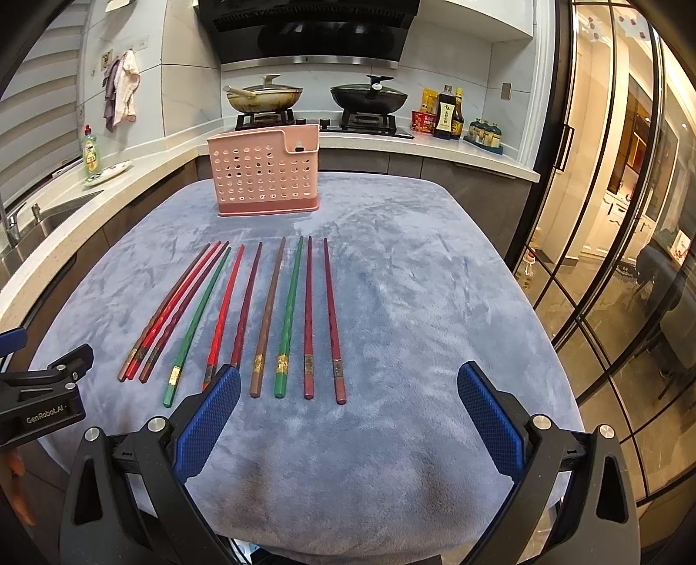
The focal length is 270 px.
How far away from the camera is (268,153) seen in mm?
368

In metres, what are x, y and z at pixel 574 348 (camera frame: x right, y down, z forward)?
(1.312, 0.330, 1.139)

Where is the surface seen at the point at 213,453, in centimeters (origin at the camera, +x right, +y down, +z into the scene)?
(-9.9, 11.8, 15.2)

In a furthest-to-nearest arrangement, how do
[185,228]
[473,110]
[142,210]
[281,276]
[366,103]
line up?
[473,110], [366,103], [142,210], [185,228], [281,276]

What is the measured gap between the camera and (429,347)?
239 millimetres

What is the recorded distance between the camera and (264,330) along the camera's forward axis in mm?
240

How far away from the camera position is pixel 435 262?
344 mm

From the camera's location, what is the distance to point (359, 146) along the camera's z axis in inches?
31.04

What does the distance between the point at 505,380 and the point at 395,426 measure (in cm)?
11.6

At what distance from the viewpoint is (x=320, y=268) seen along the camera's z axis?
32.1 centimetres

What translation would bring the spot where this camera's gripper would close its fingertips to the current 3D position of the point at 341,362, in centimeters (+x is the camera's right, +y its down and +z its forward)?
(-0.8, 2.2, 9.3)

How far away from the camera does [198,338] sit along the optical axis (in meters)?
0.23

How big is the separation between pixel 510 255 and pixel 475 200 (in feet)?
1.28

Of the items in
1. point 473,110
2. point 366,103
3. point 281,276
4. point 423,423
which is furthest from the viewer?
point 473,110

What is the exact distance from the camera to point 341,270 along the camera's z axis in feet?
1.04

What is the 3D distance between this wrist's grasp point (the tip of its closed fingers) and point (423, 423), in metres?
0.10

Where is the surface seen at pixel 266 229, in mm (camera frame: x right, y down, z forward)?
(-127, -96, 391)

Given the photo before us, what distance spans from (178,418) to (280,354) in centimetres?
15.3

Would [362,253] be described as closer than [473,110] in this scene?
Yes

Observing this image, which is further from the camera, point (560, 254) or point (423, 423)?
point (560, 254)

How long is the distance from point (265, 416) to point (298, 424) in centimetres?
2.7

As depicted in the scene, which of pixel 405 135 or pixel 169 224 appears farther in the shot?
pixel 405 135

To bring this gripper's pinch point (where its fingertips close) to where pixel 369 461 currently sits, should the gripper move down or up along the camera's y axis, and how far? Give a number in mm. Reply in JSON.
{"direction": "down", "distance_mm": 80}

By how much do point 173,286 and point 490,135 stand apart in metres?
1.33

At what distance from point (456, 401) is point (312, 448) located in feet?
0.39

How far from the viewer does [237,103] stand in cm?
79.6

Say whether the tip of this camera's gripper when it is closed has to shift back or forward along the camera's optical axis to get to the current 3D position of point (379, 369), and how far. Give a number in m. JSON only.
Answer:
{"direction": "forward", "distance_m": 0.090}
